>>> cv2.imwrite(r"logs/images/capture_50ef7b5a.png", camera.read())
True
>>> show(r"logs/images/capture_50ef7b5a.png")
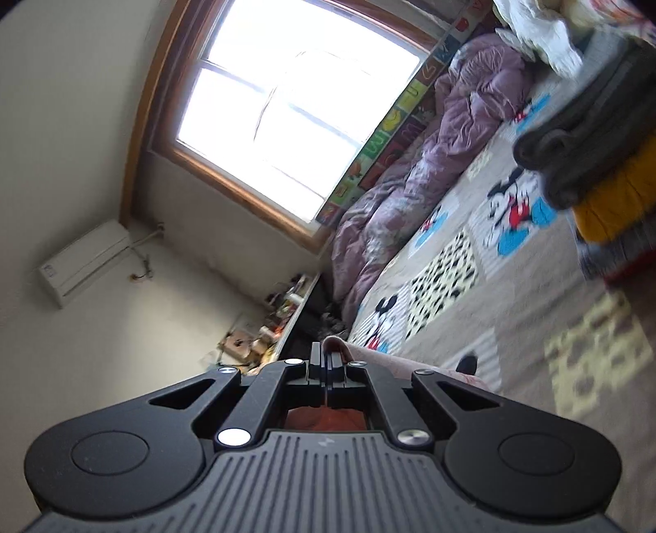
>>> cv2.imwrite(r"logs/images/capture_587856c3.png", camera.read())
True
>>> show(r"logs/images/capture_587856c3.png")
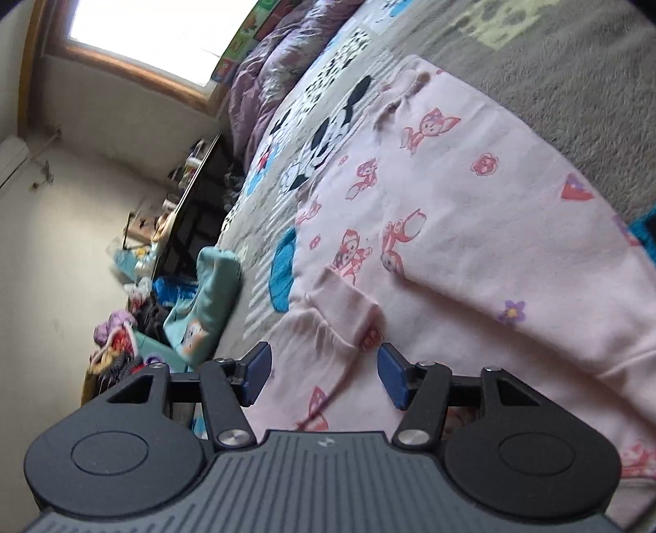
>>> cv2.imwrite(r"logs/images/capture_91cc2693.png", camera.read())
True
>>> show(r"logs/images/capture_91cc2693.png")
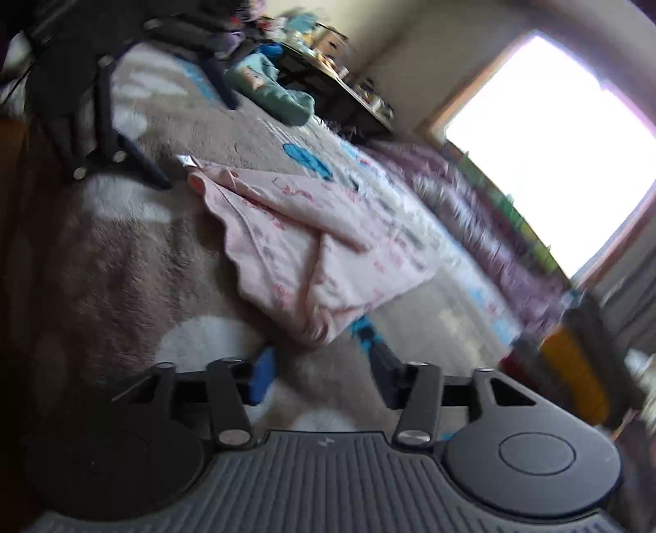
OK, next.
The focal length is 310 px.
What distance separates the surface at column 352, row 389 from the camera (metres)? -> 0.17
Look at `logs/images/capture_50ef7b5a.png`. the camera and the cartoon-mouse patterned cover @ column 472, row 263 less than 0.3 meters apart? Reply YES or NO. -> NO
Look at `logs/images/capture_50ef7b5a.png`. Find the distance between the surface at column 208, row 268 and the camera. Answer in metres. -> 2.41
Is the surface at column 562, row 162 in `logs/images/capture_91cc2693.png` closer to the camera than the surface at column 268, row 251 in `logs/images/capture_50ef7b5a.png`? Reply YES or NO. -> YES
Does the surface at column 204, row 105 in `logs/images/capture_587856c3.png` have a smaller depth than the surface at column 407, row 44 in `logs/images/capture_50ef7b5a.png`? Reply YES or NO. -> NO
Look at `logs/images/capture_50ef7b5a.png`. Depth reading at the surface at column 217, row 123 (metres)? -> 1.77
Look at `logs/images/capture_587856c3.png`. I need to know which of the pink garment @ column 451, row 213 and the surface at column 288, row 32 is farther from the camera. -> surface at column 288, row 32
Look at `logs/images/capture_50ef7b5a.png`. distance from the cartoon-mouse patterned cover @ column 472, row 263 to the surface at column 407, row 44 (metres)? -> 1.34
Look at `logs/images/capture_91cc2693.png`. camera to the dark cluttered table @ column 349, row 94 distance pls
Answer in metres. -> 1.49
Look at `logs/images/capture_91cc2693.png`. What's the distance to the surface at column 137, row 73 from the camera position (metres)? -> 0.26
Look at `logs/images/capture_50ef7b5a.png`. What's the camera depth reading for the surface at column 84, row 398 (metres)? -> 1.34
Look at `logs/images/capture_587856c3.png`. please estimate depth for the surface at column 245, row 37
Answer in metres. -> 1.21
